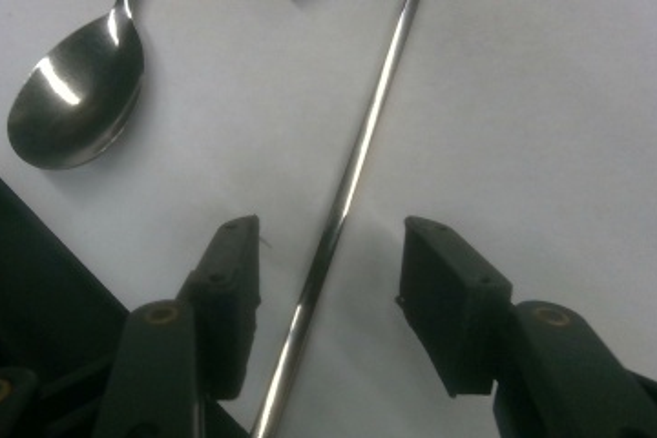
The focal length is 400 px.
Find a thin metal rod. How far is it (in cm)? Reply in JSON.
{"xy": [271, 415], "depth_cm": 12.5}
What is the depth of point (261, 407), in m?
0.125
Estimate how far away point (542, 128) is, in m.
0.117
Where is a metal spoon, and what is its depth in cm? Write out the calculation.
Position in the image: (73, 104)
Edge pixels: (21, 156), (138, 39)
Size in the image = sqrt((138 - 21)^2 + (156 - 39)^2) = 165 px
Actual size ≈ 4.7 cm
Distance from the camera = focal length * actual size / size in the image = 400 * 4.7 / 165 = 11.4 cm
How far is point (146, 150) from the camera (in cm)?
12.4
